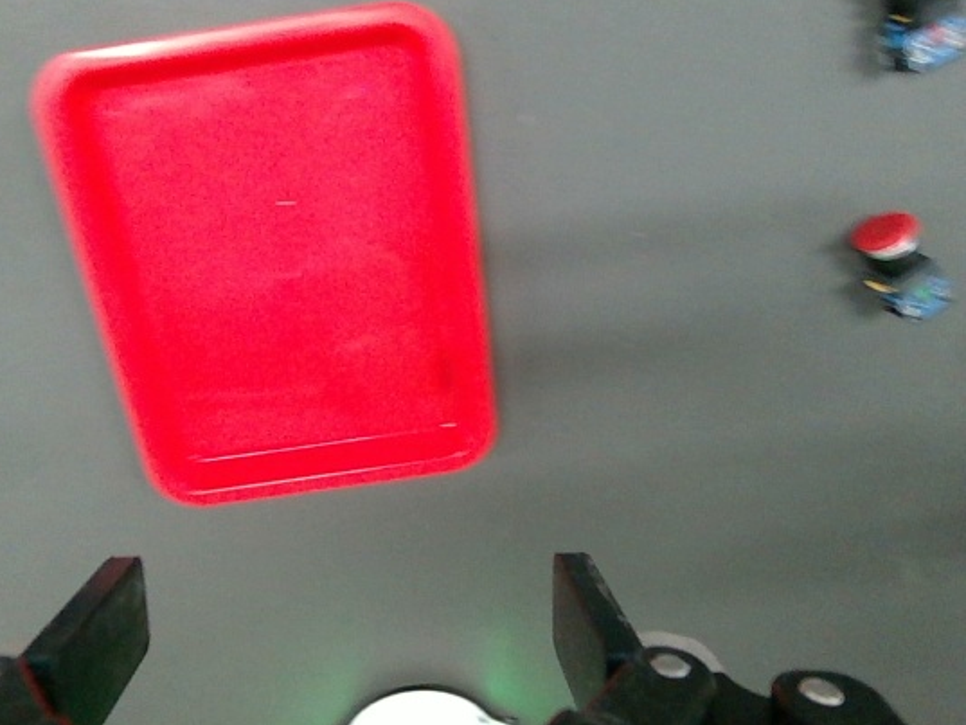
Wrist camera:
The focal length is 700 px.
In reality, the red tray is 27.1 cm wide.
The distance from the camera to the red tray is 48.3 cm.
